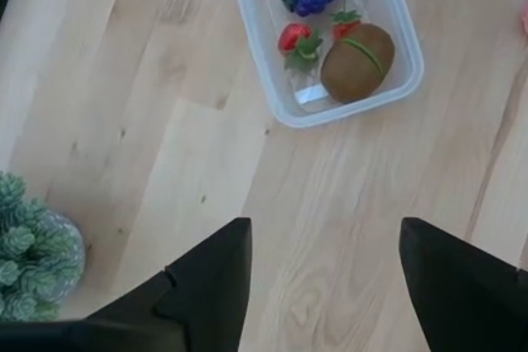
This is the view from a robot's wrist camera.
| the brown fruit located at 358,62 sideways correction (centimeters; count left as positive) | -4 |
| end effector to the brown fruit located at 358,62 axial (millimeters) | 229 |
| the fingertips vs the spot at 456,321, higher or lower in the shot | higher |
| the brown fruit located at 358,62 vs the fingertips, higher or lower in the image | higher |
